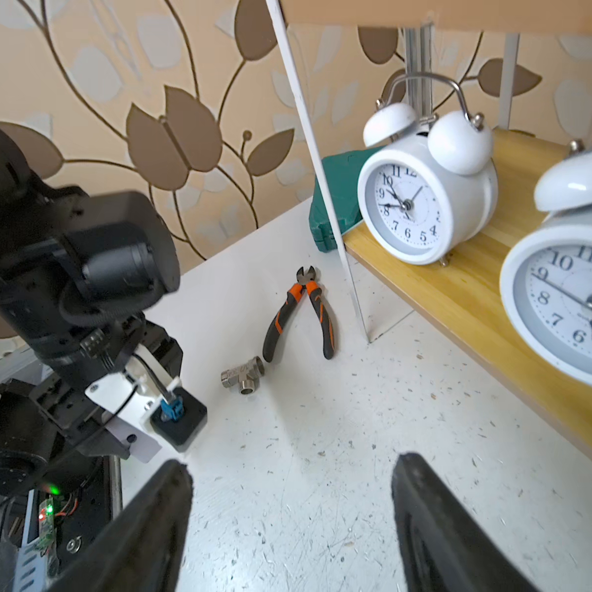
**Question:** Give the straight-line distance between the metal fitting near (243, 375) and the tool tip.
**Answer:** The metal fitting near (243, 375) is 12.9 inches away.

